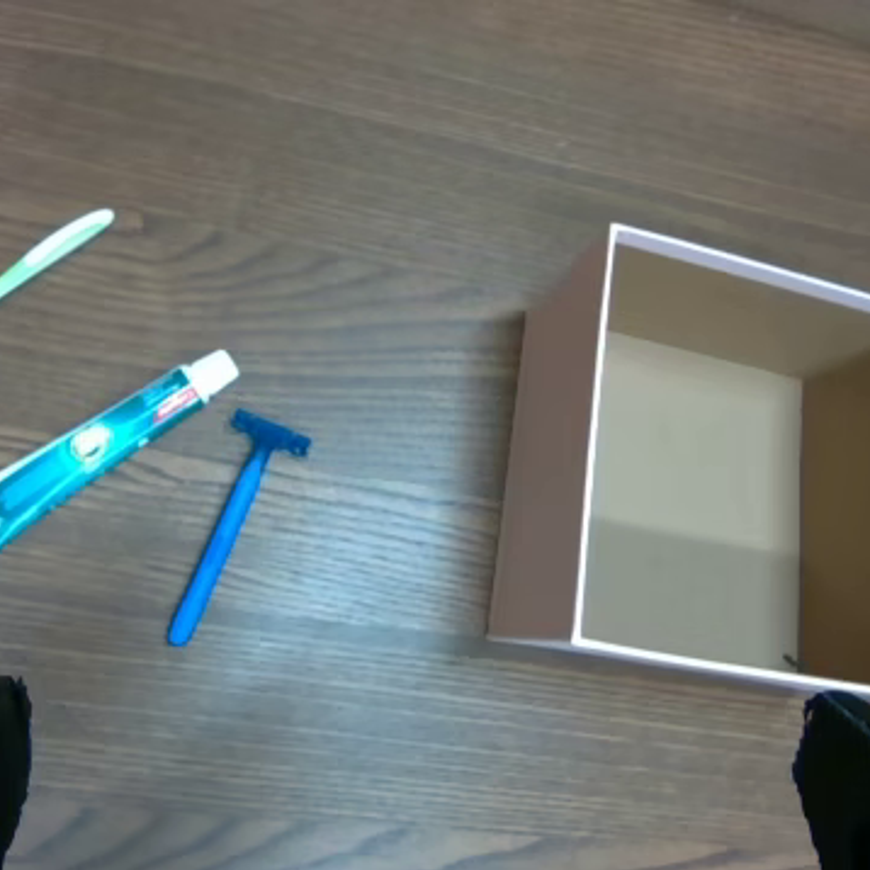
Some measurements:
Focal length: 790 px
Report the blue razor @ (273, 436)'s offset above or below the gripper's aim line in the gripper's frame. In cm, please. down by 9.7
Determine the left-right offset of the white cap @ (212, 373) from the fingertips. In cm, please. left by 9.9
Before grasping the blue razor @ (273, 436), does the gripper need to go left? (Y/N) Y
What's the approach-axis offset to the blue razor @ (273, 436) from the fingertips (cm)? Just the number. 27.8
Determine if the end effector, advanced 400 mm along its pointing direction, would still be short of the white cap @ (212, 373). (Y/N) N
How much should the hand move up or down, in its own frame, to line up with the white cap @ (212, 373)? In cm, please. down by 6.6
